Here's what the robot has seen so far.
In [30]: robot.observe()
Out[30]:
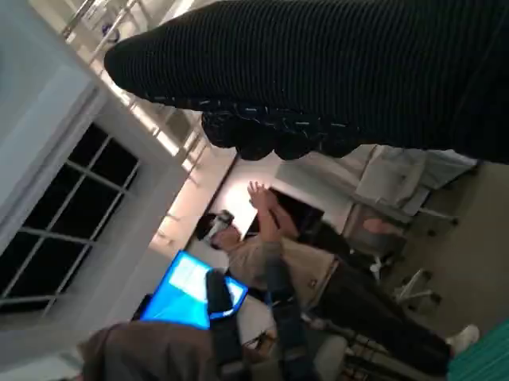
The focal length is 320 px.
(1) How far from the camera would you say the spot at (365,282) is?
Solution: 1.74 m
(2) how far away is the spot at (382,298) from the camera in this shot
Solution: 1.73 m
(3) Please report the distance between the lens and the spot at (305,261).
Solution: 1.72 m
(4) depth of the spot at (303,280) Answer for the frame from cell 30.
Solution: 1.69 m
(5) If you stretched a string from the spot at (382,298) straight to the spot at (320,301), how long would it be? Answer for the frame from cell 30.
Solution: 0.36 m
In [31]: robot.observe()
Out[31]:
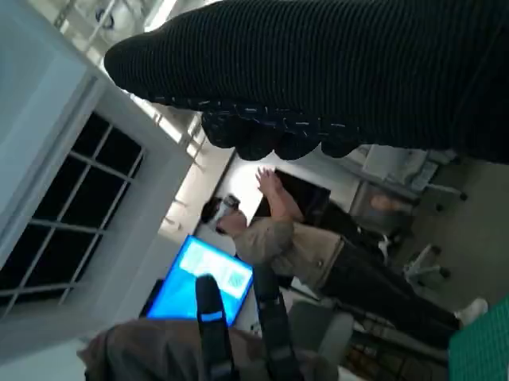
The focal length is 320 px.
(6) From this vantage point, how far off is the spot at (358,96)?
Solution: 0.07 m
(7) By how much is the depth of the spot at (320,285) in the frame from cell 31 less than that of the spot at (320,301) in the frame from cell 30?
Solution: 0.45 m
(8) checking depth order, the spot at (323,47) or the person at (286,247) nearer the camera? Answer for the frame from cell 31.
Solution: The spot at (323,47)
